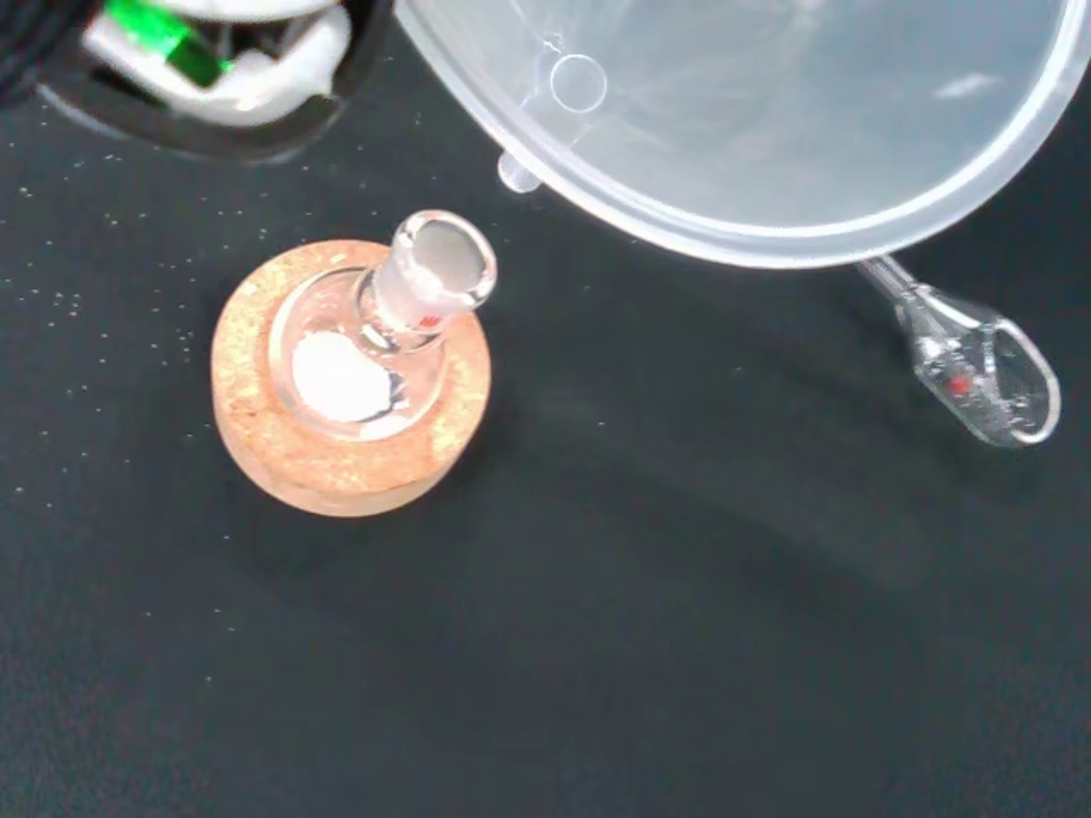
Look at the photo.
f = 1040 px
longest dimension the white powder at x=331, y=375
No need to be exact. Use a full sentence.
At its longest, the white powder at x=331, y=375 measures roughly 3cm.
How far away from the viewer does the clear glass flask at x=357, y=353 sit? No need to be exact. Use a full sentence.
From the lens, the clear glass flask at x=357, y=353 is about 28cm away.
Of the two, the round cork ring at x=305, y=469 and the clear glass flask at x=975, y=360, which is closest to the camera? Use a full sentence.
Between the round cork ring at x=305, y=469 and the clear glass flask at x=975, y=360, the one that comes first in depth is the round cork ring.
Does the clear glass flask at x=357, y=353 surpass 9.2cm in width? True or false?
false
